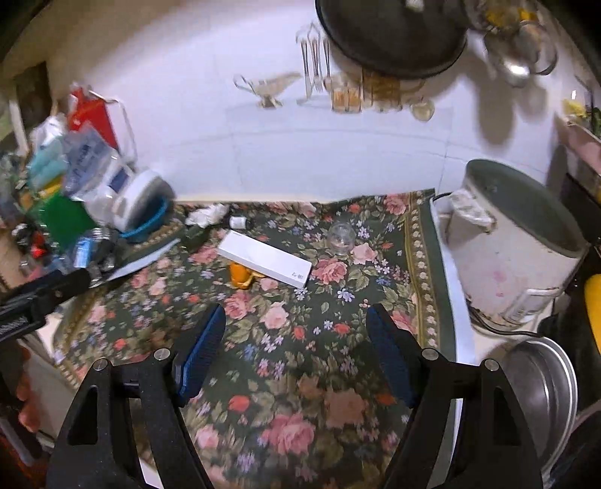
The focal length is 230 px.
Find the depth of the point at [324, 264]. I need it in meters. ~0.398 meters
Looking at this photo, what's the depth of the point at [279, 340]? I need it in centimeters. ~30.3 centimeters
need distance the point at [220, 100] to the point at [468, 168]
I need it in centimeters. ~46.5 centimeters
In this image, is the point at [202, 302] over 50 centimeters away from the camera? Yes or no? no
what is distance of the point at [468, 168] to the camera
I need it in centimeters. ~25.3 centimeters
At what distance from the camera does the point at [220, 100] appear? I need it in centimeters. ~38.2 centimeters
